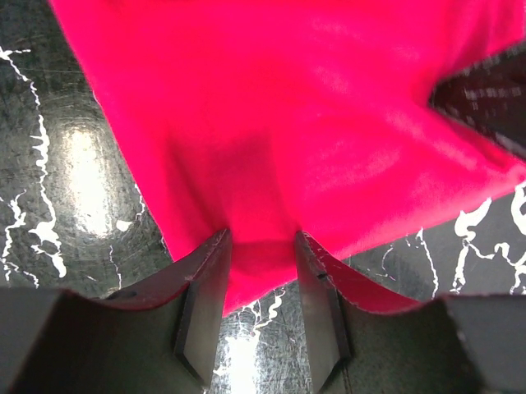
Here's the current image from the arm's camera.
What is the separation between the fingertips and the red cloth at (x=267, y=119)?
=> about 5.5 centimeters
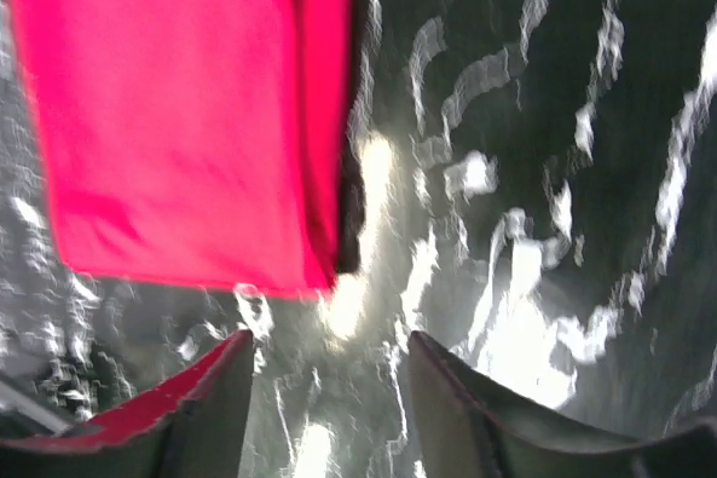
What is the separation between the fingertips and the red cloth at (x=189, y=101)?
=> about 16.1 centimeters
